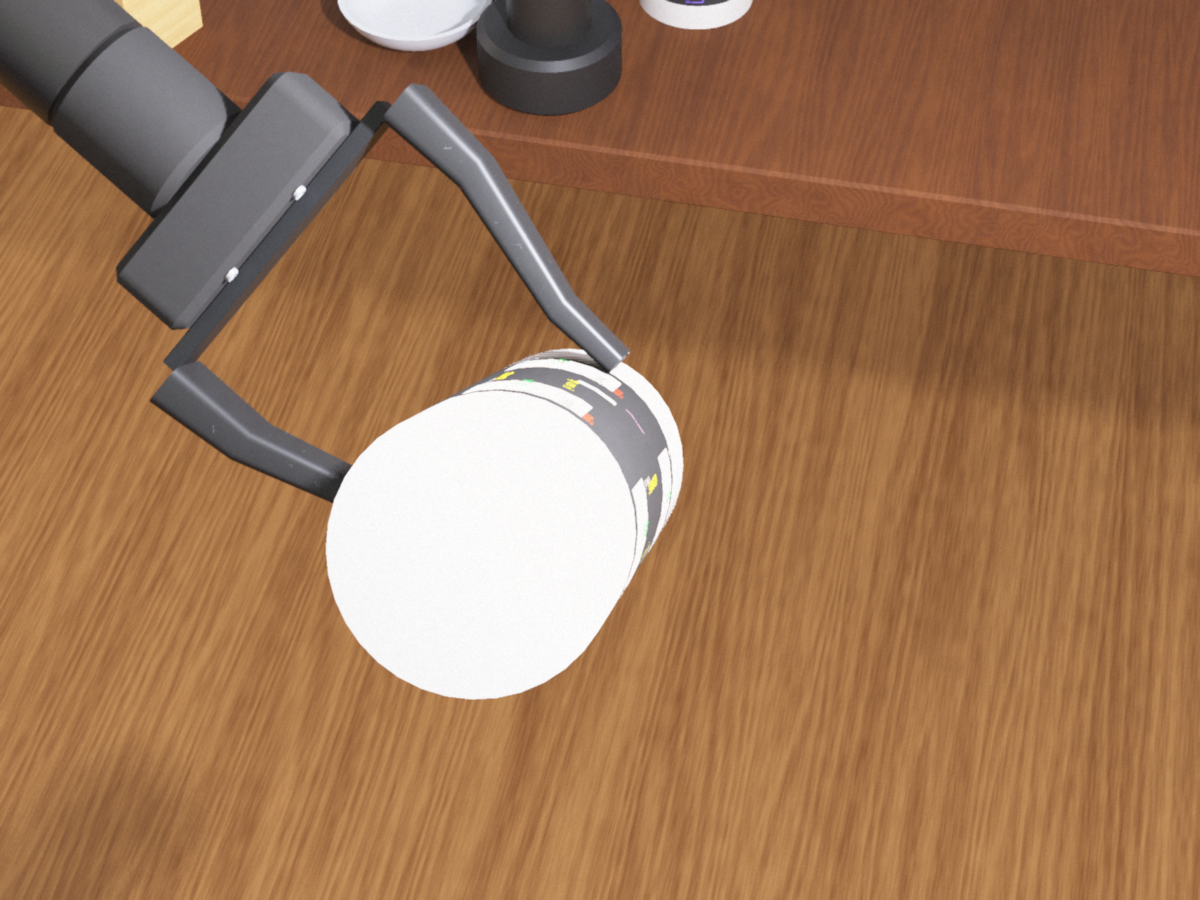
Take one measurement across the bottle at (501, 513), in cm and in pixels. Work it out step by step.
True span ≈ 7.3 cm
Opposite edges: (381, 436), (622, 591)
Apparent span = sqrt((622 - 381)^2 + (591 - 436)^2) = 287 px
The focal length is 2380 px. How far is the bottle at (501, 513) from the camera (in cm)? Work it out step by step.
Distance from the camera = focal length * true span / apparent span = 2380 * 7.3 / 287 = 60.5 cm
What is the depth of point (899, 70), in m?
1.262
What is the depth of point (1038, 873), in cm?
190.6
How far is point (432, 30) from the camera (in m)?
1.280
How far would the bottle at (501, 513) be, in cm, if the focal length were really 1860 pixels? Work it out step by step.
Distance from the camera = focal length * true span / apparent span = 1860 * 7.3 / 287 = 47.3 cm
